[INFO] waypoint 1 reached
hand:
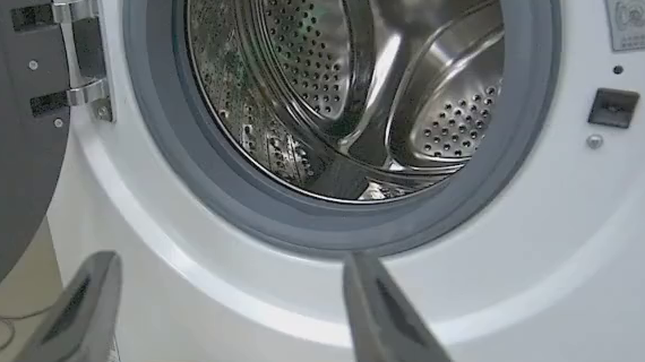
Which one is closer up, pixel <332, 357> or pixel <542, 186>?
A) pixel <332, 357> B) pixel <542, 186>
B)
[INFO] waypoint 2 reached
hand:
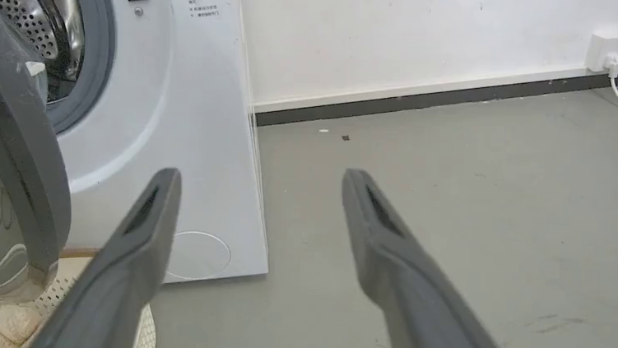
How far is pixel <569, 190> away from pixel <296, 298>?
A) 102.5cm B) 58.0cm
B)
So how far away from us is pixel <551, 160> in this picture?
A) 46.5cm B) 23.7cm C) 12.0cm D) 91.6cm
D)
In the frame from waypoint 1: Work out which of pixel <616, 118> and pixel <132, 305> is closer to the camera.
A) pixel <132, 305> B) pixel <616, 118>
B)
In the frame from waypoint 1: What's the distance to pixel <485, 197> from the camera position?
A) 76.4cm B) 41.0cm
B)
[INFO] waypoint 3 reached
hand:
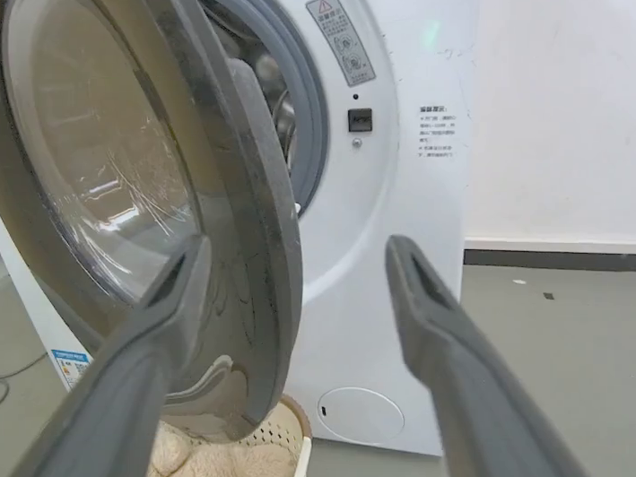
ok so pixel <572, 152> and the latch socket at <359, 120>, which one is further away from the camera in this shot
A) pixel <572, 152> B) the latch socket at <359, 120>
A)
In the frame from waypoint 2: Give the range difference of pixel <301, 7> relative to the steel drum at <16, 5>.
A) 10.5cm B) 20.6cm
B)
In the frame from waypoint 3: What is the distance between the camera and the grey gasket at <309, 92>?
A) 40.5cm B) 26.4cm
A)
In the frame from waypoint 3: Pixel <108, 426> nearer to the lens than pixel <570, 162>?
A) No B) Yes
B)
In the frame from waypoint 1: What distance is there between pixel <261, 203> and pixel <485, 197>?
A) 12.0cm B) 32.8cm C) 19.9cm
C)
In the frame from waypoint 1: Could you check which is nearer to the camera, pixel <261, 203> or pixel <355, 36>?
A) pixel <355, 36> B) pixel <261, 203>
B)
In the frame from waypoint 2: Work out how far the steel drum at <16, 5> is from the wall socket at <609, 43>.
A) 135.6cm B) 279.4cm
A)
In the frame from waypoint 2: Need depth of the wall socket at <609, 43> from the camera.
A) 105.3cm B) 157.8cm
A)
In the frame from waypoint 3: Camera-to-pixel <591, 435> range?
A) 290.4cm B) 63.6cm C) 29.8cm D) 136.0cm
B)
